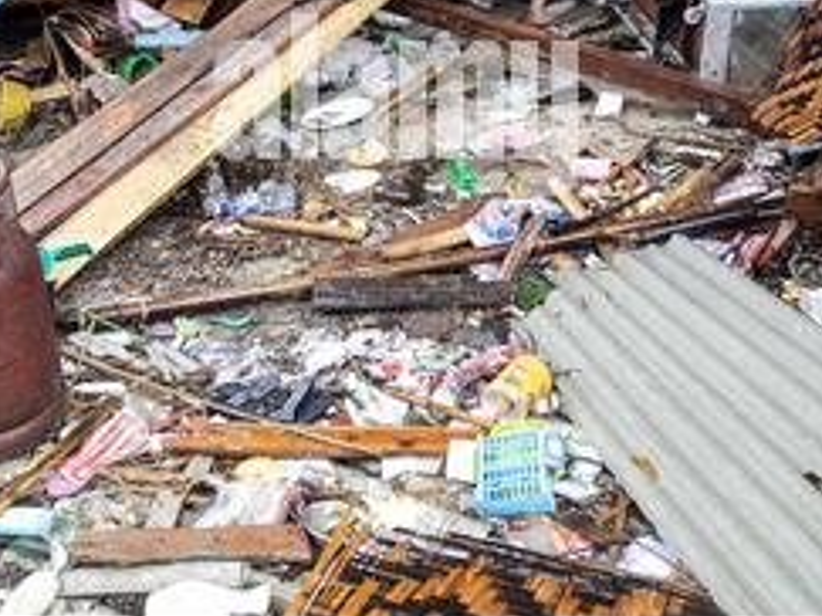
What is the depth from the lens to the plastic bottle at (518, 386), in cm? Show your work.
Edge pixels: (483, 392), (555, 391)
True span across the view ≈ 26.9 cm
Span in pixels = √((555 − 483)² + (392 − 391)²) = 72 px
Focal length ≈ 1150 px
Depth = focal length × true span ÷ span in pixels = 1150 × 26.9 ÷ 72 = 429.7 cm
